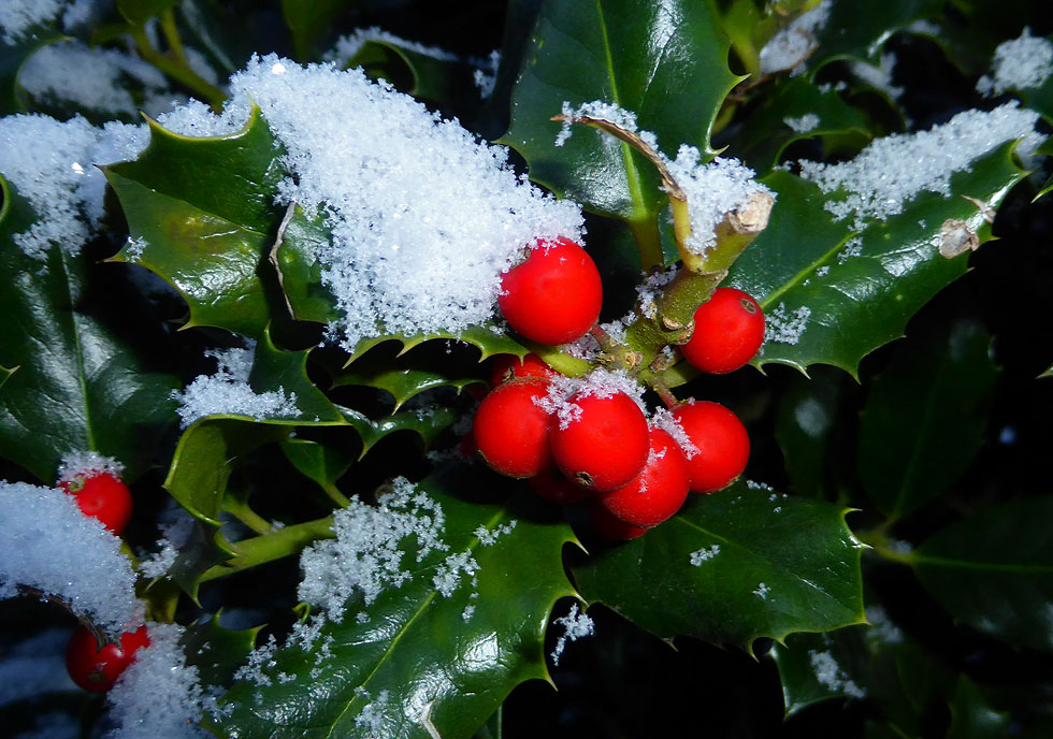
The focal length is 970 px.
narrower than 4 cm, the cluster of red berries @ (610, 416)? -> Yes
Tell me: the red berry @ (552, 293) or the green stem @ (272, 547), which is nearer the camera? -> The red berry
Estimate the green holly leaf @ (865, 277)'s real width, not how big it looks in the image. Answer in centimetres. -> 1.9 cm
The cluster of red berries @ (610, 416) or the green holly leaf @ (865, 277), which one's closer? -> The cluster of red berries
